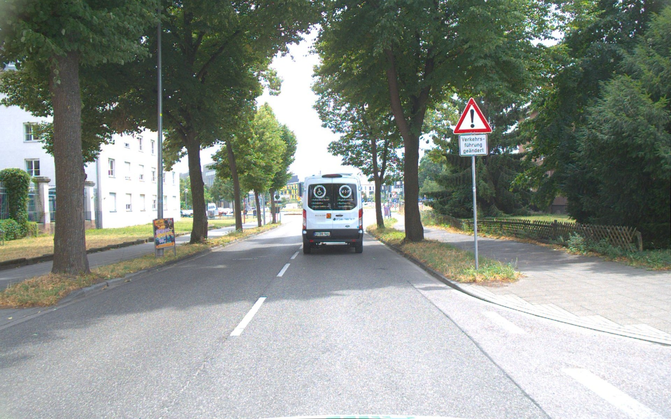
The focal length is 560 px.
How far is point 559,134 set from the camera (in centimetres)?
2212

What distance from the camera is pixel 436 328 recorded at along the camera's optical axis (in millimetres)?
7143

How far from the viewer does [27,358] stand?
6048 millimetres

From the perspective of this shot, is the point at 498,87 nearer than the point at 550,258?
No

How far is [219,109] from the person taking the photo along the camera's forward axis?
73.0ft

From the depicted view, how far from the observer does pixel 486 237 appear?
74.5 feet

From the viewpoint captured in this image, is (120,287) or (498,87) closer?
(120,287)

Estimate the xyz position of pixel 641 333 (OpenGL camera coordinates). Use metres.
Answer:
(3.58, -1.45, -6.72)

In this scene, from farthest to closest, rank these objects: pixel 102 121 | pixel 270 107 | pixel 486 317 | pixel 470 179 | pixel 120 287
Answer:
pixel 270 107, pixel 470 179, pixel 102 121, pixel 120 287, pixel 486 317

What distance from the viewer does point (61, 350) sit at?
250 inches

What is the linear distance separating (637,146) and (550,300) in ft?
19.8

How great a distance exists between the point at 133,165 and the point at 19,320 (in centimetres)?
4608

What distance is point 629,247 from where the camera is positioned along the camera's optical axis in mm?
12775

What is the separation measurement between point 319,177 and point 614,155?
836 cm

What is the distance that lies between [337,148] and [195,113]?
13099 millimetres

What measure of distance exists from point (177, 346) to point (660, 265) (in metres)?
9.65

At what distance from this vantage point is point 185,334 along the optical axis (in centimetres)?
696

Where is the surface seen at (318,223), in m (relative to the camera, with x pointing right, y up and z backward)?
(-0.71, -0.53, -17.60)

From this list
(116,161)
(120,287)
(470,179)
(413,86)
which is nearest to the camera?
(120,287)

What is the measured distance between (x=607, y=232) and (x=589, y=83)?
977 cm

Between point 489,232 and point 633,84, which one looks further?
point 489,232

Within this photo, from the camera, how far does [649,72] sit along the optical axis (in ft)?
44.1

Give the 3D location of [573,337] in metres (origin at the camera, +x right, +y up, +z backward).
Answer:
(2.75, -1.47, -6.66)
